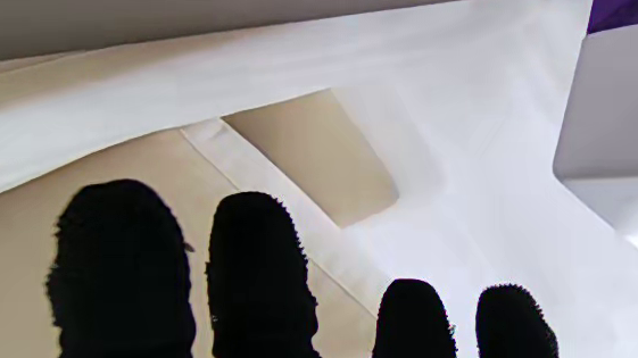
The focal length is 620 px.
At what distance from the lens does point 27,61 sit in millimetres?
454

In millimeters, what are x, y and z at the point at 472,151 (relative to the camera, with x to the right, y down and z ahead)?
(136, -24, 536)

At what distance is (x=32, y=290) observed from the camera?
0.393 metres

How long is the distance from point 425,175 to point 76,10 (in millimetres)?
273

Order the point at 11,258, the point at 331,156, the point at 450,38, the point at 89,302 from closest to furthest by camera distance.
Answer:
the point at 89,302 → the point at 11,258 → the point at 331,156 → the point at 450,38

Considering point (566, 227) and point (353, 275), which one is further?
point (566, 227)

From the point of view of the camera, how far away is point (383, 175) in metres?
0.499

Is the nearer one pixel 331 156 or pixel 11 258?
pixel 11 258

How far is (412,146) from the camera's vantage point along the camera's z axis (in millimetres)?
521

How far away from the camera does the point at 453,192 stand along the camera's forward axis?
20.03 inches

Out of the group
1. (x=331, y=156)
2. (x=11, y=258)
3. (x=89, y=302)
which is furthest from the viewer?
(x=331, y=156)

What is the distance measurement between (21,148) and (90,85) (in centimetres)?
6.2

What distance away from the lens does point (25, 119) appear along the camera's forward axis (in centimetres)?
42.8

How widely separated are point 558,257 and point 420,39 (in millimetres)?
236

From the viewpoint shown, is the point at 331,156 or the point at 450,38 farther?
the point at 450,38

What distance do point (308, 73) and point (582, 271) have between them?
28.8cm

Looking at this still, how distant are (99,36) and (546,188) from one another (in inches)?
14.89

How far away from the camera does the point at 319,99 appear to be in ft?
1.700

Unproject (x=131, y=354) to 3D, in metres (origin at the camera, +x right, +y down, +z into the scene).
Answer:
(-0.024, 0.023, 0.082)

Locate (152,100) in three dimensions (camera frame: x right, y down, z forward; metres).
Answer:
(-0.113, -0.054, 0.464)

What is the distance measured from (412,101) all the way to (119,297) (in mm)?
480

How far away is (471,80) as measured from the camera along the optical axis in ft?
1.890

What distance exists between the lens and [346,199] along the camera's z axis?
47.9 cm
